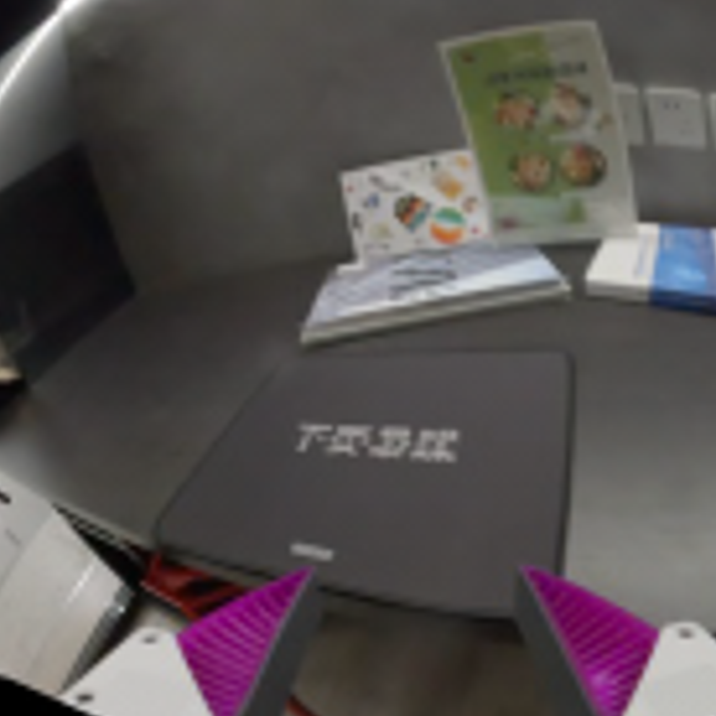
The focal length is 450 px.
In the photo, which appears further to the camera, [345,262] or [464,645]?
[464,645]

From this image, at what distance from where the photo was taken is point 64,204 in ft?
2.894

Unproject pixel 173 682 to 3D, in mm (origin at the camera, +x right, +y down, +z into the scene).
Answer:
(-43, 69, 74)

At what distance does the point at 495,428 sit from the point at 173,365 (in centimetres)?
44.3

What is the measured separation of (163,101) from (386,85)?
486 millimetres

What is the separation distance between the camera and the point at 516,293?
18.29 inches

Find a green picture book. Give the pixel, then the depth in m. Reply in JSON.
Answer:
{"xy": [531, 121], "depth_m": 0.503}

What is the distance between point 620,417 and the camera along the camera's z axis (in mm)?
285

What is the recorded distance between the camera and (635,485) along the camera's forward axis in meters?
0.232

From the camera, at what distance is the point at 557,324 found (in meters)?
0.413

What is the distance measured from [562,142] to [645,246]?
172 mm

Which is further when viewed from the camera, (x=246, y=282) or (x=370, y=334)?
(x=246, y=282)

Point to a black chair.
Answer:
(12,277)

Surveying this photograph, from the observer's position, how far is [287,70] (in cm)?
65.2

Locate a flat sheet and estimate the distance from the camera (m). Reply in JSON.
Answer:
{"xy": [412, 194], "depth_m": 0.664}

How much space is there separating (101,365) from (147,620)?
1.324 meters

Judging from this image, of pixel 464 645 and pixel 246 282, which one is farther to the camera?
pixel 464 645

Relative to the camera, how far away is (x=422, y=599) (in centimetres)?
21.3

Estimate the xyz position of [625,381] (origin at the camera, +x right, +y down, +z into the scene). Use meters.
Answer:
(0.210, 0.015, 0.315)

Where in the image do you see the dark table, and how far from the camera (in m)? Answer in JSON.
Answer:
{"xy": [194, 339], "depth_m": 0.639}

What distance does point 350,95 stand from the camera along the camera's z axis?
25.40 inches

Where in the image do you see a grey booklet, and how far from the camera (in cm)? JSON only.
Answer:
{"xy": [438, 293], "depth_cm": 51.1}
